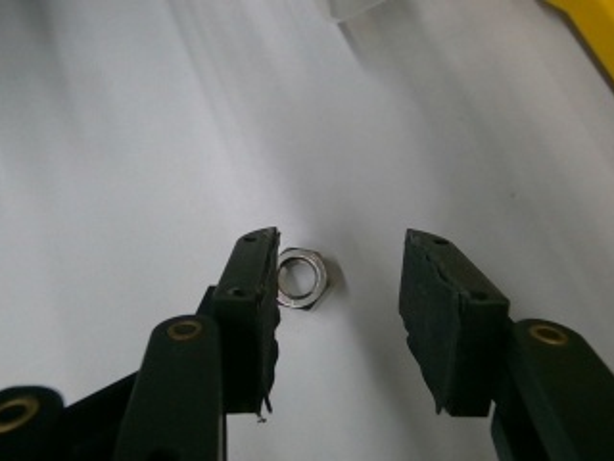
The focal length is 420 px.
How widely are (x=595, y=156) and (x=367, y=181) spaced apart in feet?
0.276

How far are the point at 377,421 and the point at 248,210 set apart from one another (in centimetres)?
9.2

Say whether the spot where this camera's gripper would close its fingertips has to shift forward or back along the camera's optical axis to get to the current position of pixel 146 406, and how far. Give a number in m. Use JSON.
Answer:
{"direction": "back", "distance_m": 0.059}

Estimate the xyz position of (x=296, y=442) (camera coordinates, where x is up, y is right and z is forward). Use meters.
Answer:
(-0.075, -0.004, 0.147)

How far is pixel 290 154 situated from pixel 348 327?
0.072 meters

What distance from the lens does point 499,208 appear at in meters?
0.156

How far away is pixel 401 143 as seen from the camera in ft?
0.546

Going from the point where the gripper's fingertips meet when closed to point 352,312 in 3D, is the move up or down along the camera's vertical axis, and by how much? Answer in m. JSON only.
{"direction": "down", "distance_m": 0.024}

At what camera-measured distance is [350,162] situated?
0.167m

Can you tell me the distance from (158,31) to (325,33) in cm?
7.9

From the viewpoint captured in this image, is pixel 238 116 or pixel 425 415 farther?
pixel 238 116

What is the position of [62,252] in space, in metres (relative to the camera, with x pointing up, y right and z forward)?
(-0.009, -0.104, 0.175)

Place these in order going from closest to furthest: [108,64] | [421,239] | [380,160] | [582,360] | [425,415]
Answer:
[582,360] < [421,239] < [425,415] < [380,160] < [108,64]

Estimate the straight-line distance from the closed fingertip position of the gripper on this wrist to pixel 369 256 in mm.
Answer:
49

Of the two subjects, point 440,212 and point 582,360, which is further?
point 440,212

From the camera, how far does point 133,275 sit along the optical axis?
0.169 metres

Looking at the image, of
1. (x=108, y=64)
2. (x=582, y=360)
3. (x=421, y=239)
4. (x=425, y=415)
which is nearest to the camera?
(x=582, y=360)

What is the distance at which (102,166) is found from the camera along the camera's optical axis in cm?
18.2

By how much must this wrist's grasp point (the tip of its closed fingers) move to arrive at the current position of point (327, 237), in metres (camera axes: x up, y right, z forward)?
(0.004, 0.001, 0.049)

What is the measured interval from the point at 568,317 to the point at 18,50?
0.269m

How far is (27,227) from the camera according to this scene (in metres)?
0.180

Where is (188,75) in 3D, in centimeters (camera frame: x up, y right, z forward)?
(7.0, -5.3, 18.7)

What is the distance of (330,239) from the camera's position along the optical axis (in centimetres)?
16.1

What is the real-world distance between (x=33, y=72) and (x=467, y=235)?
21.3 cm

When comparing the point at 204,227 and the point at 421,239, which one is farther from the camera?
the point at 204,227

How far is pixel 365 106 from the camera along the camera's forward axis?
172mm

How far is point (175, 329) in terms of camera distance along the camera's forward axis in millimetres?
70
